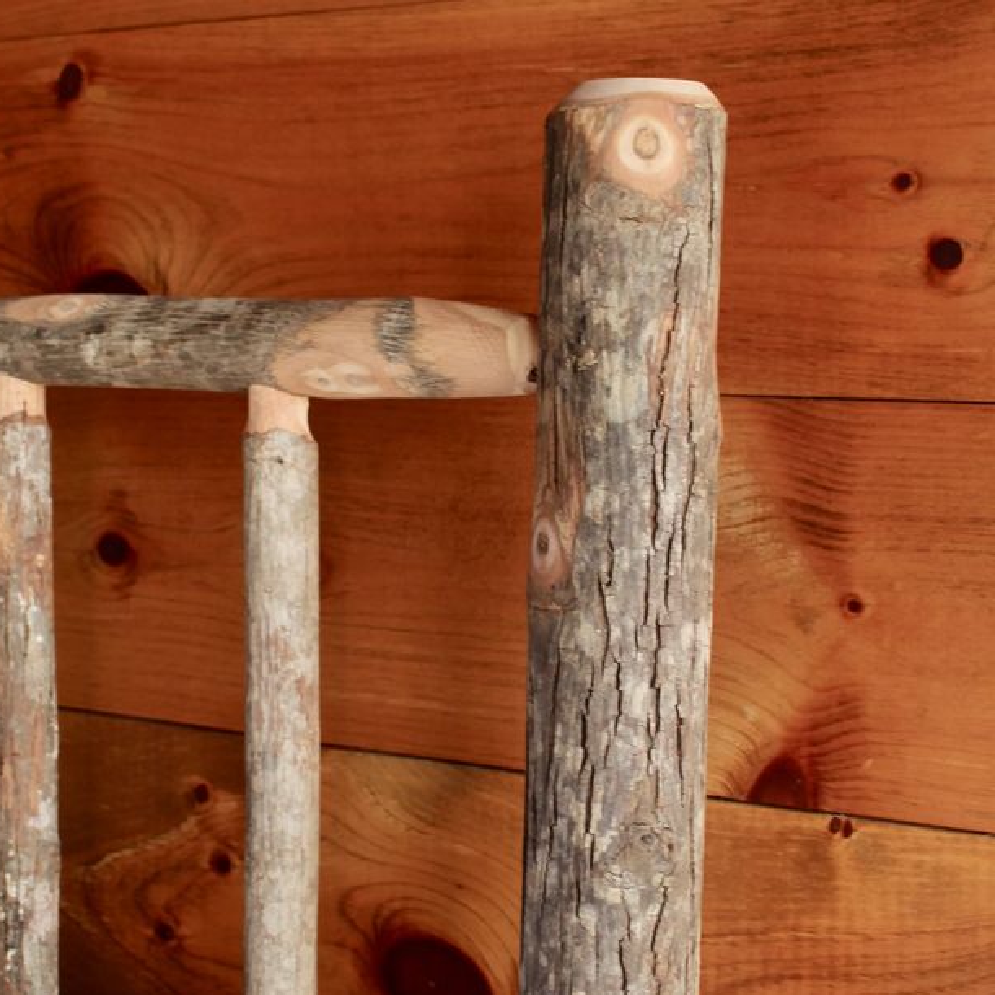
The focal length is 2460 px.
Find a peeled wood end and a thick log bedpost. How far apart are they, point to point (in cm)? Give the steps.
Peeled wood end: pixel (642, 90), depth ≈ 135.9 cm
Thick log bedpost: pixel (619, 642), depth ≈ 138.8 cm
Difference across the image ≈ 30.5 cm
Depth difference = 138.8 − 135.9 = 2.9 cm
Total distance = √(difference across the image² + depth difference²) = √(30.5² + 2.9²) = 30.6 cm
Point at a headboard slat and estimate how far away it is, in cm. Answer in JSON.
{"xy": [282, 764], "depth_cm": 150.6}
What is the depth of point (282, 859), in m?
1.51
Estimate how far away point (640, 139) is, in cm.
135.9
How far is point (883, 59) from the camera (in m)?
1.52
